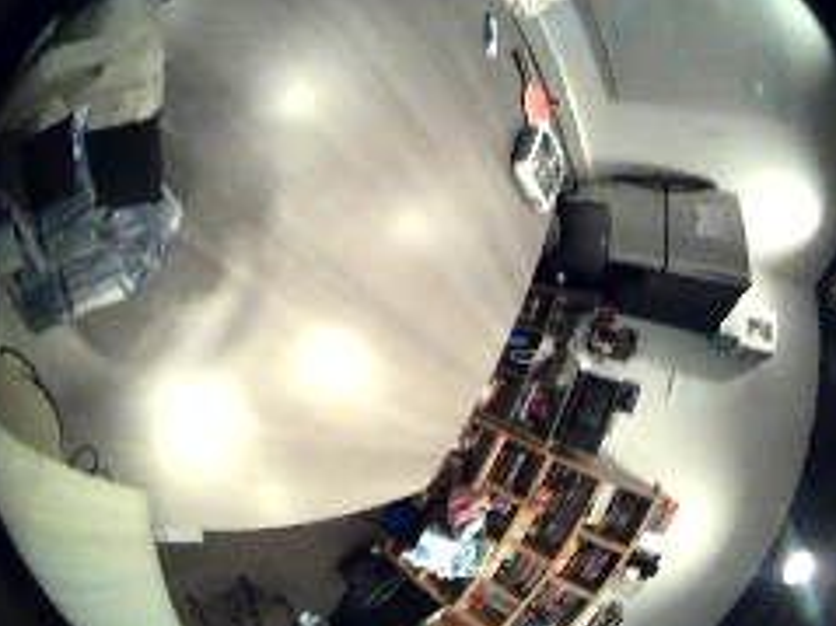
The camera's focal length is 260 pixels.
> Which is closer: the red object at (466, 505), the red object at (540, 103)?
the red object at (540, 103)
